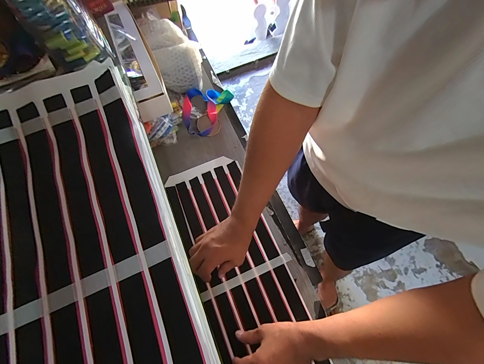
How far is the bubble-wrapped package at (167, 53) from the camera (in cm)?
65.9
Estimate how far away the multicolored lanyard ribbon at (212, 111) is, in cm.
66.4
